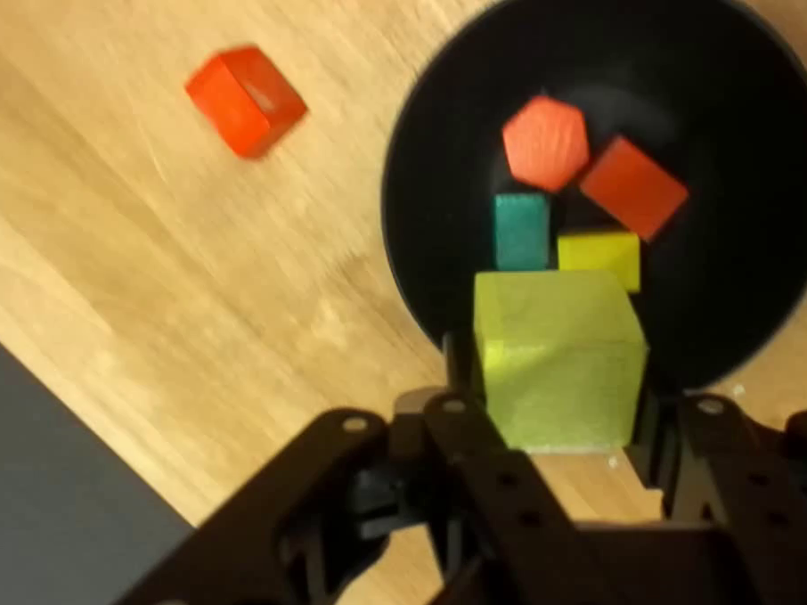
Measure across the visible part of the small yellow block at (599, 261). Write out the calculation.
Actual size ≈ 3.6 cm
Edge pixels: (558, 261), (639, 261)
Apparent size = 639 - 558 = 81 px
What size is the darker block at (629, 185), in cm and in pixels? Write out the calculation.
Actual size ≈ 4.0 cm
Edge pixels: (597, 160), (670, 218)
Apparent size = √((670 - 597)² + (218 - 160)²) = 93 px
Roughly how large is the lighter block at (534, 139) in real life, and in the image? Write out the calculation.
Actual size ≈ 3.9 cm
Edge pixels: (503, 128), (589, 158)
Apparent size = √((589 - 503)² + (158 - 128)²) = 91 px
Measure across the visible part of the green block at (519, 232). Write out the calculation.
Actual size ≈ 2.5 cm
Edge pixels: (492, 233), (549, 231)
Apparent size = √((549 - 492)² + (233 - 231)²) = 57 px
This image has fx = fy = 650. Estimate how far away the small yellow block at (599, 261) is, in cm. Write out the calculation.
Distance = focal length · actual size / apparent size = 650 · 3.6 / 81 = 28.9 cm
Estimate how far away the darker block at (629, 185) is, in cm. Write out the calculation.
Distance = focal length · actual size / apparent size = 650 · 4.0 / 93 = 28.0 cm
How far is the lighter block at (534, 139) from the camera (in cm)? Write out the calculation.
Distance = focal length · actual size / apparent size = 650 · 3.9 / 91 = 27.9 cm
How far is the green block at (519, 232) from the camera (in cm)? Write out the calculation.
Distance = focal length · actual size / apparent size = 650 · 2.5 / 57 = 28.5 cm
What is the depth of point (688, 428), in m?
0.12
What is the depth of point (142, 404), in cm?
41.0
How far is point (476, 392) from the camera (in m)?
0.15
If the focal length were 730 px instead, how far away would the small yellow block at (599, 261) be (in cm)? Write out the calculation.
Distance = focal length · actual size / apparent size = 730 · 3.6 / 81 = 32.4 cm
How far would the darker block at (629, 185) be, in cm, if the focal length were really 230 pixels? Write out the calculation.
Distance = focal length · actual size / apparent size = 230 · 4.0 / 93 = 9.9 cm
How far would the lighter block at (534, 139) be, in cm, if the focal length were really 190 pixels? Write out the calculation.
Distance = focal length · actual size / apparent size = 190 · 3.9 / 91 = 8.1 cm
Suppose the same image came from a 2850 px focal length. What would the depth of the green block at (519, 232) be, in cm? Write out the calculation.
Distance = focal length · actual size / apparent size = 2850 · 2.5 / 57 = 125.0 cm
